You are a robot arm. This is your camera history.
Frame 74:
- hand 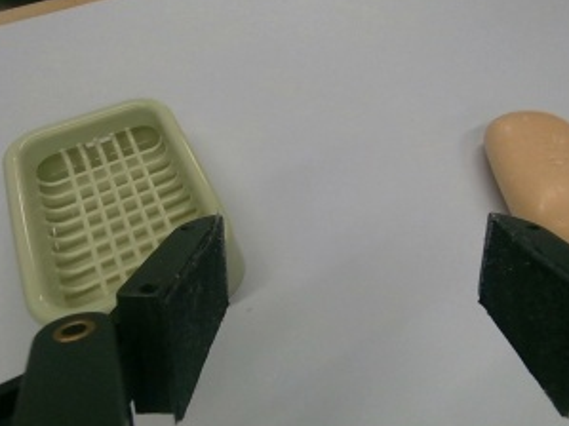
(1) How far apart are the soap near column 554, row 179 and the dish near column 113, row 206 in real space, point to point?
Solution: 21.9 cm
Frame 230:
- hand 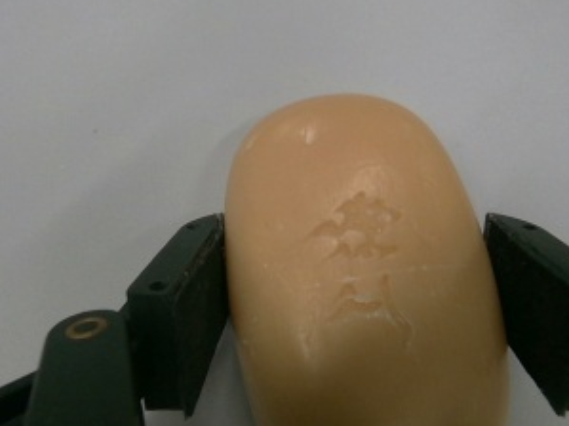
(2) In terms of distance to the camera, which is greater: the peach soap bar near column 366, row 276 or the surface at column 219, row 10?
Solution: the surface at column 219, row 10
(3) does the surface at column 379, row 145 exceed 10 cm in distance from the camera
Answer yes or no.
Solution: no
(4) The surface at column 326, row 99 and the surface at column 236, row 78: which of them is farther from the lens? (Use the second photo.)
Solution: the surface at column 236, row 78
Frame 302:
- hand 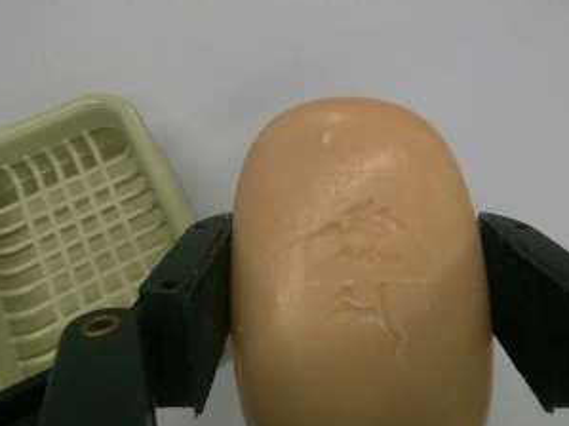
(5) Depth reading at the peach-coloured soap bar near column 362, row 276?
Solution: 7.6 cm
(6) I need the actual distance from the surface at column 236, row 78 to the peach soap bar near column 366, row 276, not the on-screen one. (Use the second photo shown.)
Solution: 7.8 cm
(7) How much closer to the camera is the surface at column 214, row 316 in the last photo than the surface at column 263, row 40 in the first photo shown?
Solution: 24.0 cm
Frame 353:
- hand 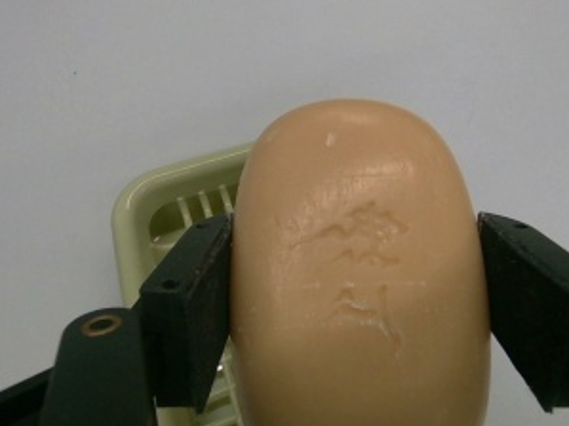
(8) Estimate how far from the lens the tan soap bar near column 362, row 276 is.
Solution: 7.7 cm
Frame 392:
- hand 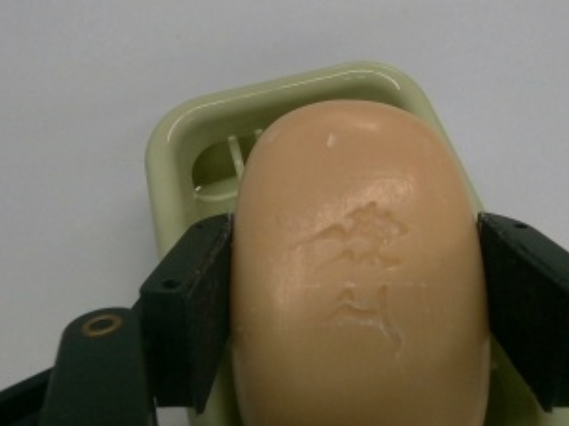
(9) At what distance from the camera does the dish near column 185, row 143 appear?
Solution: 12.3 cm
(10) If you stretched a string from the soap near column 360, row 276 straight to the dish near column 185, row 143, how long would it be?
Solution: 7.1 cm
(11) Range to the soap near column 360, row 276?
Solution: 7.7 cm
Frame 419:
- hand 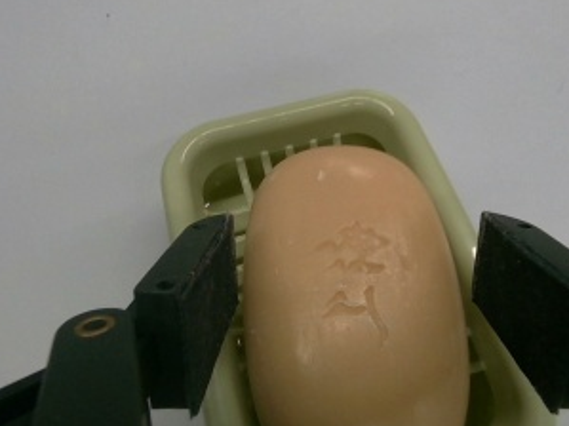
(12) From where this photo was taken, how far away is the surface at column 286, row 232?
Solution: 8.5 cm
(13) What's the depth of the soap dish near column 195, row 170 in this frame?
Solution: 13.2 cm
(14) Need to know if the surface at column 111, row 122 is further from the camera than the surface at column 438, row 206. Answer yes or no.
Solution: yes
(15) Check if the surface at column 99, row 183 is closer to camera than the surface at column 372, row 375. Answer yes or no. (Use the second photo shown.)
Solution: no
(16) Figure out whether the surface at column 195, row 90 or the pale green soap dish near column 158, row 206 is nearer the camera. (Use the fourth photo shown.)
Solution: the pale green soap dish near column 158, row 206
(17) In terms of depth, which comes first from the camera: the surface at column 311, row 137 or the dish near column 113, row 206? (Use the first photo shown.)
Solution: the dish near column 113, row 206
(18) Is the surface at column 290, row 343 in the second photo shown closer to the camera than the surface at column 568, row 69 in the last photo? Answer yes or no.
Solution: yes
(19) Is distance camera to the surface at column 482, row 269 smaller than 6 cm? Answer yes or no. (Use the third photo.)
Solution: no
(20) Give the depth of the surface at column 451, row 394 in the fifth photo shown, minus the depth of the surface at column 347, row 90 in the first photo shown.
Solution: -20.7 cm
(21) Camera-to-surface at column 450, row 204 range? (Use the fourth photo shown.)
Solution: 8.5 cm
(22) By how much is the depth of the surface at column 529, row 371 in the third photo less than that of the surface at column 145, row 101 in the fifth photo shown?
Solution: 9.1 cm
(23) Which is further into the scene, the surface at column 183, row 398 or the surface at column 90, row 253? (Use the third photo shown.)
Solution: the surface at column 90, row 253
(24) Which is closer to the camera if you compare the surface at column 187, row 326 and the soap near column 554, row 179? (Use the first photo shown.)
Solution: the surface at column 187, row 326
